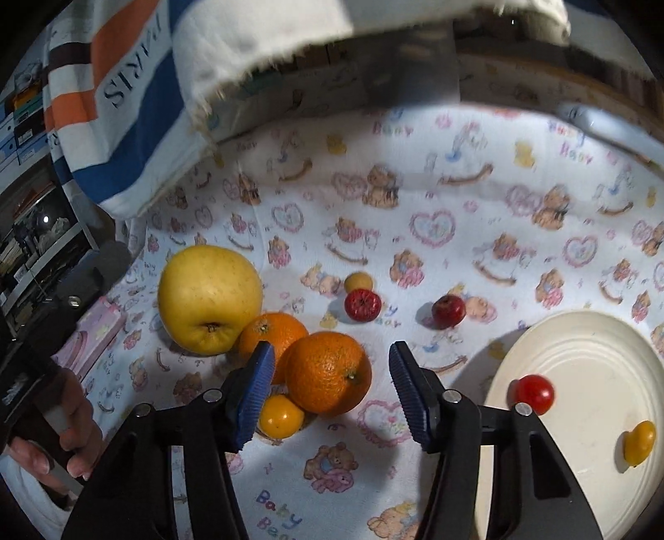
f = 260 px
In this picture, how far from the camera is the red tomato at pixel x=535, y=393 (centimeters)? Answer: Close to 9.8 centimeters.
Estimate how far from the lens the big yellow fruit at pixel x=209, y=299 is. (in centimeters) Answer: Approximately 14.8 centimeters.
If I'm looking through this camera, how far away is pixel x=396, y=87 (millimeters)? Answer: That's 135 millimeters.
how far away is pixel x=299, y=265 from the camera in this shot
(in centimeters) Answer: The depth is 25.4 centimeters.
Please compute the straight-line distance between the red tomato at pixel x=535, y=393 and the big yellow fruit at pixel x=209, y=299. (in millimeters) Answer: I get 204 millimeters.
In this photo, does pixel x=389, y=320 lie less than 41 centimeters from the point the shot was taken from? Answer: yes
